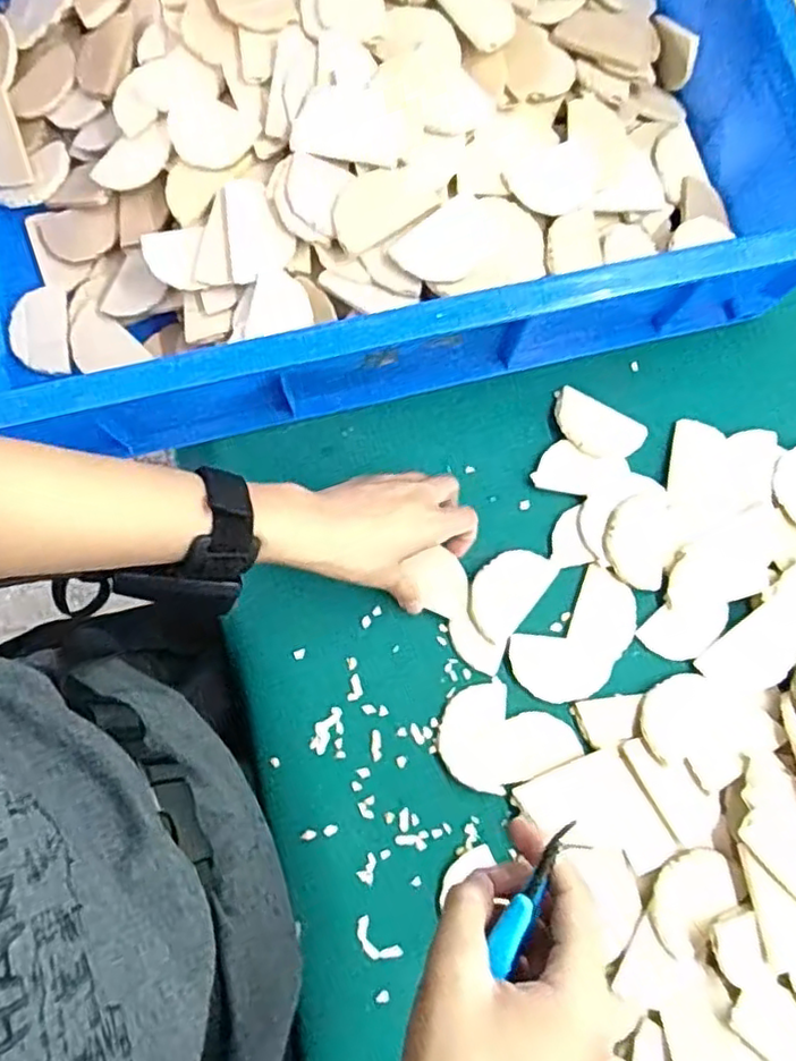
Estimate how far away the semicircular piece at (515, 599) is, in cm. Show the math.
Edge pixels: (550, 559), (486, 639)
True size ≈ 7.2 cm
Size in pixels = √((550 − 486)² + (639 − 559)²) = 102 px
Focal length ≈ 710 px
Distance = focal length × true size / size in pixels = 710 × 7.2 / 102 = 50.1 cm
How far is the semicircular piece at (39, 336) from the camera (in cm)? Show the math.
Edge pixels: (40, 286), (40, 374)
True size ≈ 6.5 cm
Size in pixels = 374 − 286 = 88 px
Distance = focal length × true size / size in pixels = 710 × 6.5 / 88 = 52.4 cm
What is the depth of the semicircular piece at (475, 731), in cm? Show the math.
Edge pixels: (496, 680), (494, 795)
True size ≈ 7.8 cm
Size in pixels = √((496 − 494)² + (795 − 680)²) = 115 px
Distance = focal length × true size / size in pixels = 710 × 7.8 / 115 = 48.2 cm
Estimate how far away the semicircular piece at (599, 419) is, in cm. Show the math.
Edge pixels: (555, 396), (643, 443)
True size ≈ 7.4 cm
Size in pixels = √((643 − 555)² + (443 − 396)²) = 100 px
Distance = focal length × true size / size in pixels = 710 × 7.4 / 100 = 52.5 cm
